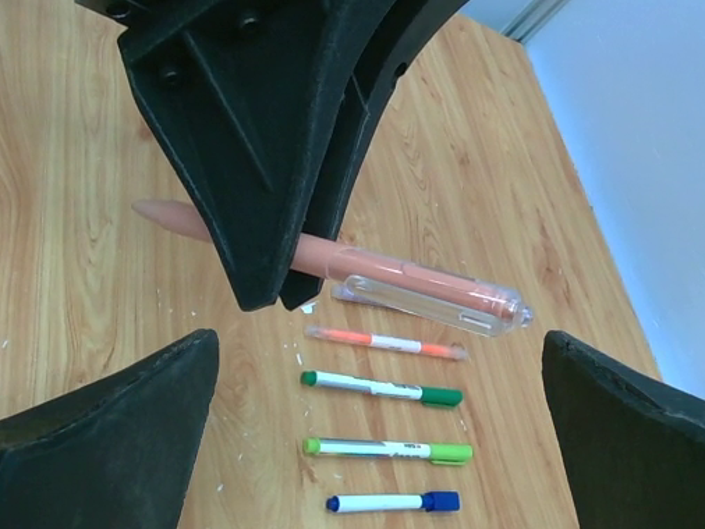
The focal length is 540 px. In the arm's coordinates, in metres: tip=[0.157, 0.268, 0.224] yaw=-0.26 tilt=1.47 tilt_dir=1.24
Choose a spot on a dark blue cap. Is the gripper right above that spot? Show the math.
Dark blue cap: pixel (442, 501)
Spot straight below the gripper: (141, 477)
Gap right in the image ≈ 0.202 m
Gap up in the image ≈ 0.006 m (measured in the arm's xy plane; from this camera angle, the point appears below the landing spot)
Image right, in the arm's axes = (cos(yaw), sin(yaw)) = (cos(-0.26), sin(-0.26)) = (0.966, -0.257)
Image up, in the arm's axes = (-sin(yaw), cos(yaw)) = (0.257, 0.966)
Move = gap right × image right + gap up × image up = 0.202 × (0.966, -0.257) + 0.006 × (0.257, 0.966) = (0.197, -0.046) m
Goal = tip + move = (0.157, 0.268) + (0.197, -0.046) = (0.354, 0.222) m
Distance to move = √(0.197² + (-0.046)²) = 0.202 m
Lined up (within 0.02 m)? 0.202 ≥ 0.02, so no
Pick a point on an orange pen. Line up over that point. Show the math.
Orange pen: pixel (388, 343)
Spot straight below the gripper: (141, 477)
Gap right in the image ≈ 0.157 m
Gap up in the image ≈ 0.118 m
Image right, in the arm's axes = (cos(yaw), sin(yaw)) = (cos(-0.26), sin(-0.26)) = (0.966, -0.257)
Image up, in the arm's axes = (-sin(yaw), cos(yaw)) = (0.257, 0.966)
Move = gap right × image right + gap up × image up = 0.157 × (0.966, -0.257) + 0.118 × (0.257, 0.966) = (0.182, 0.074) m
Goal = tip + move = (0.157, 0.268) + (0.182, 0.074) = (0.339, 0.342) m
Distance to move = √(0.182² + 0.074²) = 0.196 m
Lined up to begin with (within 0.02 m)? 0.196 ≥ 0.02, so no
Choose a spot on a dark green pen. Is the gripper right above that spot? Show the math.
Dark green pen: pixel (381, 387)
Spot straight below the gripper: (141, 477)
Gap right in the image ≈ 0.149 m
Gap up in the image ≈ 0.080 m
Image right, in the arm's axes = (cos(yaw), sin(yaw)) = (cos(-0.26), sin(-0.26)) = (0.966, -0.257)
Image up, in the arm's axes = (-sin(yaw), cos(yaw)) = (0.257, 0.966)
Move = gap right × image right + gap up × image up = 0.149 × (0.966, -0.257) + 0.080 × (0.257, 0.966) = (0.164, 0.039) m
Goal = tip + move = (0.157, 0.268) + (0.164, 0.039) = (0.321, 0.307) m
Distance to move = √(0.164² + 0.039²) = 0.169 m
Lined up (within 0.02 m)? 0.169 ≥ 0.02, so no
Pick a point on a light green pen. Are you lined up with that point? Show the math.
Light green pen: pixel (388, 450)
Spot straight below the gripper: (141, 477)
Gap right in the image ≈ 0.156 m
Gap up in the image ≈ 0.036 m
Image right, in the arm's axes = (cos(yaw), sin(yaw)) = (cos(-0.26), sin(-0.26)) = (0.966, -0.257)
Image up, in the arm's axes = (-sin(yaw), cos(yaw)) = (0.257, 0.966)
Move = gap right × image right + gap up × image up = 0.156 × (0.966, -0.257) + 0.036 × (0.257, 0.966) = (0.160, -0.005) m
Goal = tip + move = (0.157, 0.268) + (0.160, -0.005) = (0.317, 0.263) m
Distance to move = √(0.160² + (-0.005)²) = 0.160 m
Lined up (within 0.02 m)? 0.160 ≥ 0.02, so no
